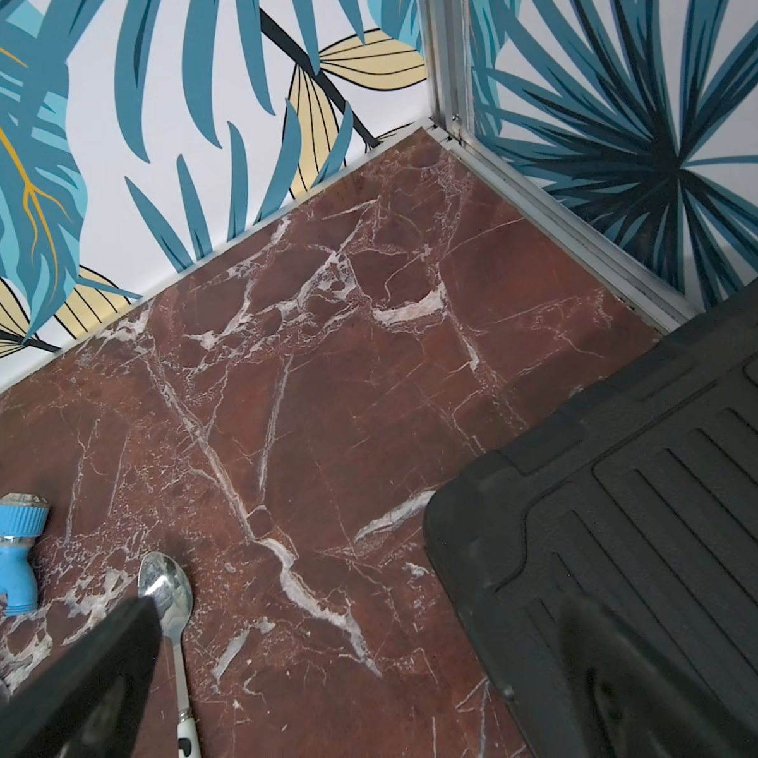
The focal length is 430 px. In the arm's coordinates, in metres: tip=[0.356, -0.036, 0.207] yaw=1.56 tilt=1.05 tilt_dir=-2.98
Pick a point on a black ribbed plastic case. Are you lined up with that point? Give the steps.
Black ribbed plastic case: pixel (742, 491)
Going straight down, the gripper lands at: (449, 643)
Error right in the image: about 0.137 m
Error up in the image: about 0.050 m
Image right, in the arm's axes = (cos(yaw), sin(yaw)) = (cos(1.56), sin(1.56)) = (0.011, 1.000)
Image up, in the arm's axes = (-sin(yaw), cos(yaw)) = (-1.000, 0.011)
Move = error right * image right + error up * image up = 0.137 * (0.011, 1.000) + 0.050 * (-1.000, 0.011) = (-0.048, 0.138) m
Target = tip + move = (0.356, -0.036) + (-0.048, 0.138) = (0.308, 0.102) m
Distance to move = sqrt((-0.048)^2 + 0.138^2) = 0.146 m
Lined up (within 0.02 m)? 0.146 >= 0.02, so no
